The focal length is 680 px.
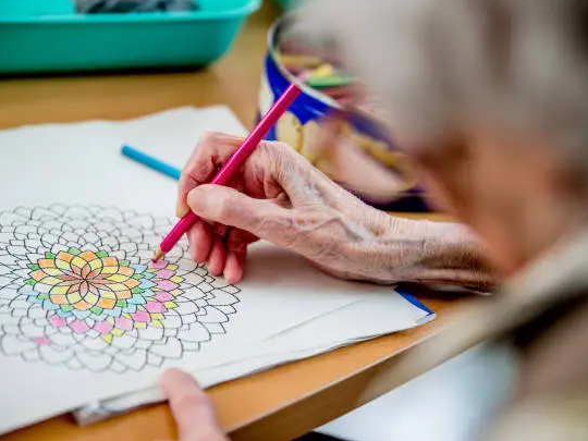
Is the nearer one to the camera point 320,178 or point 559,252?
point 559,252

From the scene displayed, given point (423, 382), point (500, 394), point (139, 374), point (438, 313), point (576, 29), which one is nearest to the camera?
point (576, 29)

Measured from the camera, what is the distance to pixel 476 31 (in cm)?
30

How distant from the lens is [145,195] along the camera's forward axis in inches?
27.4

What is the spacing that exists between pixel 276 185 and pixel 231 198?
2.5 inches

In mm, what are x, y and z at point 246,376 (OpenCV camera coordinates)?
(-35, 116, 505)

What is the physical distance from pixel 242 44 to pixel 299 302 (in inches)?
24.7

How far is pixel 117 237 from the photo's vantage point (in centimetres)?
63

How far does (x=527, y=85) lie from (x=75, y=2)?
71 cm

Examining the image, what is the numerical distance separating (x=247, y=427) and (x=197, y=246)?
0.64 ft

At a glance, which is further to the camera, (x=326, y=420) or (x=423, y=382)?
(x=423, y=382)

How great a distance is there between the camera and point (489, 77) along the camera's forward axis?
31 cm

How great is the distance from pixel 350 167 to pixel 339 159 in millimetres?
14

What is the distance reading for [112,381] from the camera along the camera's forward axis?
1.56ft

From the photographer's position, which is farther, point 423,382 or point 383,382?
point 423,382

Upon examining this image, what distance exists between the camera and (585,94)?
0.94ft

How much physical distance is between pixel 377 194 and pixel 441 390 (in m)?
0.23

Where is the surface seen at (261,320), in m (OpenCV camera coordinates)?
(-0.03, 0.08, 0.55)

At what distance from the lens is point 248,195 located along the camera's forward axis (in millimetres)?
654

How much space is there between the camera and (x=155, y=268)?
1.97ft

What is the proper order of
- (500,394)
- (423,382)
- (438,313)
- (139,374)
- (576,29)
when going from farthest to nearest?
1. (423,382)
2. (438,313)
3. (139,374)
4. (500,394)
5. (576,29)

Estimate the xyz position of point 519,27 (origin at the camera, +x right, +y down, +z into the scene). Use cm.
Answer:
(10, -8, 29)

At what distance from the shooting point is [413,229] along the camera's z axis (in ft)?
2.08
